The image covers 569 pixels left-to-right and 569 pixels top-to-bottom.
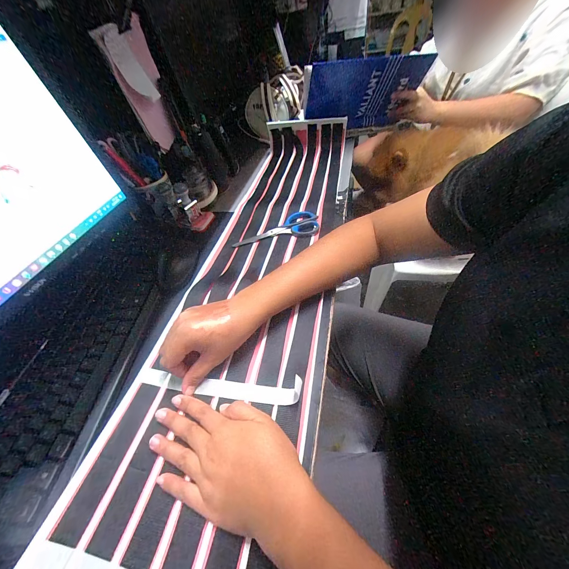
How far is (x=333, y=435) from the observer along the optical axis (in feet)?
1.879

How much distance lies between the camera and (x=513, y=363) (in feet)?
1.116

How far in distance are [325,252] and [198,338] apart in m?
0.194

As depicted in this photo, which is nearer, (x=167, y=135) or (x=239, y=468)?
(x=239, y=468)

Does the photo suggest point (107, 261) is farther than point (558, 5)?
No

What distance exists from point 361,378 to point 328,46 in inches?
57.22

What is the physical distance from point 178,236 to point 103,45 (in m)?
0.300

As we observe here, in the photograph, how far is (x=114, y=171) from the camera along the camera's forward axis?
46.3 centimetres

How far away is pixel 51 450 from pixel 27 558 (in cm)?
7.9

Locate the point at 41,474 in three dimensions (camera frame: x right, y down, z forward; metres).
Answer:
(-0.235, 0.184, 0.248)

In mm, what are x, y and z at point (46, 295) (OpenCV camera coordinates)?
(-325, 15, 349)

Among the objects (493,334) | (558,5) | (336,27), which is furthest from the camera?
(336,27)

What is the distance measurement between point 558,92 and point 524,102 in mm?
66

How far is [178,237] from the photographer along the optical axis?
0.492 meters

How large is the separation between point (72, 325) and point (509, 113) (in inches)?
40.94

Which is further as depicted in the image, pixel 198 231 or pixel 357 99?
pixel 357 99

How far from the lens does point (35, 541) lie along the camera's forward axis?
0.716ft

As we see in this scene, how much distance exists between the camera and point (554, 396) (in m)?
0.301

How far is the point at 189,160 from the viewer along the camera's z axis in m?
0.546

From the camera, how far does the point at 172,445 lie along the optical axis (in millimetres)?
258

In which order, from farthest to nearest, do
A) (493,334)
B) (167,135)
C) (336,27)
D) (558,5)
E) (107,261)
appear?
(336,27)
(558,5)
(167,135)
(107,261)
(493,334)

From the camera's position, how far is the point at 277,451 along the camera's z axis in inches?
8.70

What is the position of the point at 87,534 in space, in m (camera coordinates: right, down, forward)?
(-0.172, 0.218, 0.224)
